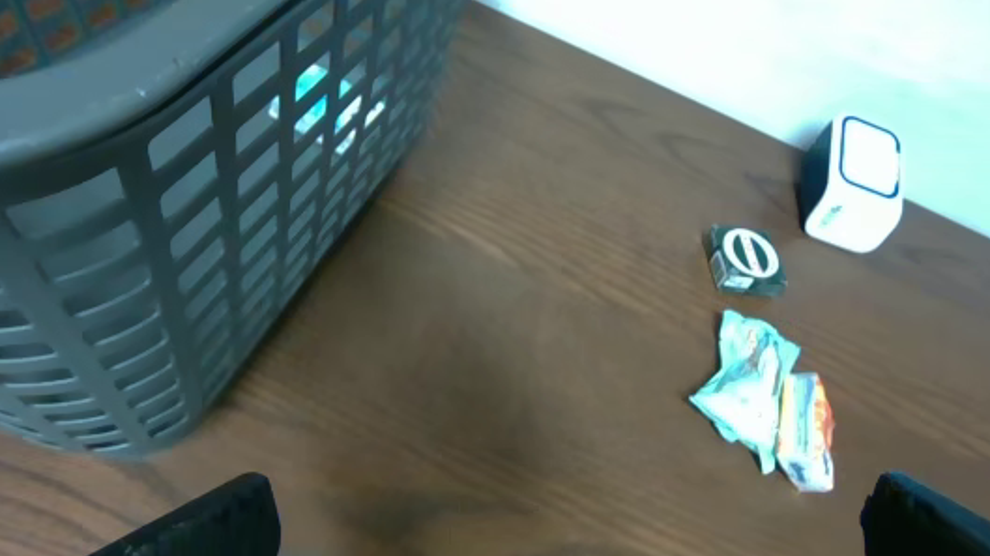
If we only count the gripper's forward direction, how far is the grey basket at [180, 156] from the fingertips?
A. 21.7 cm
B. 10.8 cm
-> B
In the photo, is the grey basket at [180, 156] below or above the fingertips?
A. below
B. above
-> B
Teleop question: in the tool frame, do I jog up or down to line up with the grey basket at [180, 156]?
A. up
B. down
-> A
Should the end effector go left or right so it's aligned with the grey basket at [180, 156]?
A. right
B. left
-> B
